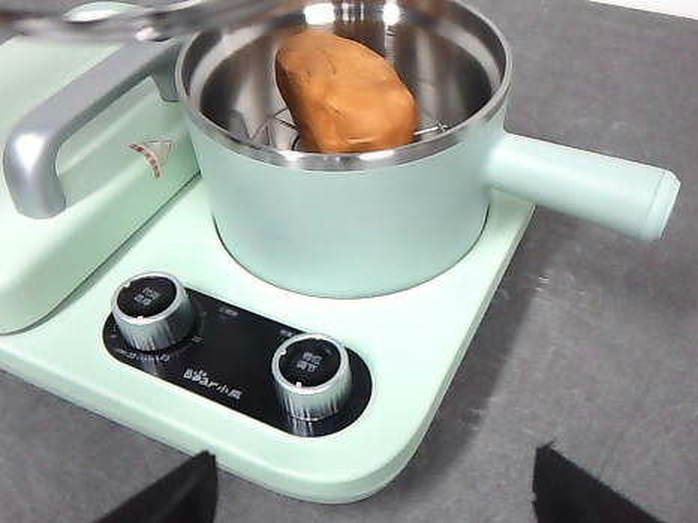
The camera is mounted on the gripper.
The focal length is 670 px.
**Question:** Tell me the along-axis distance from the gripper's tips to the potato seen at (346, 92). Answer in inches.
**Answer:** roughly 8.8 in

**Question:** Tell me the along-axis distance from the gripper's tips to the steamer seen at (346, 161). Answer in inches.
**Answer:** roughly 6.9 in

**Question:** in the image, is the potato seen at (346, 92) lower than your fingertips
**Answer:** no

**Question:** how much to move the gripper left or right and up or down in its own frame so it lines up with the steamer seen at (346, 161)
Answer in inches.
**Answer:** left 0.4 in and up 1.1 in

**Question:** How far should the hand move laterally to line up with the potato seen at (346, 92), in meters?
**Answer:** left 0.012 m

